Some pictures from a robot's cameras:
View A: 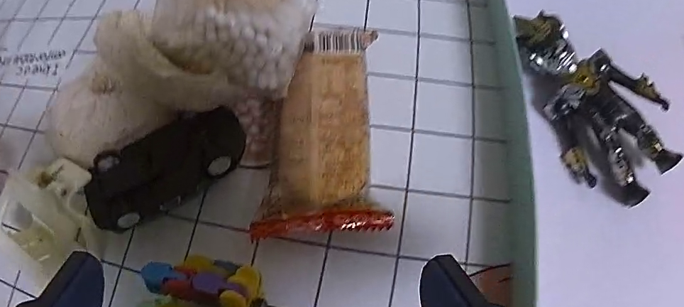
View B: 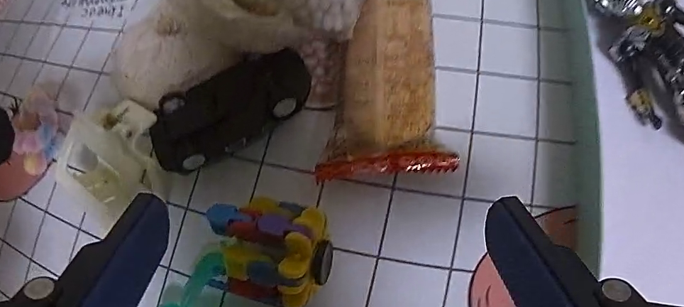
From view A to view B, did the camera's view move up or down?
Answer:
down
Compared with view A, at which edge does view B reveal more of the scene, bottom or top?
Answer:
bottom
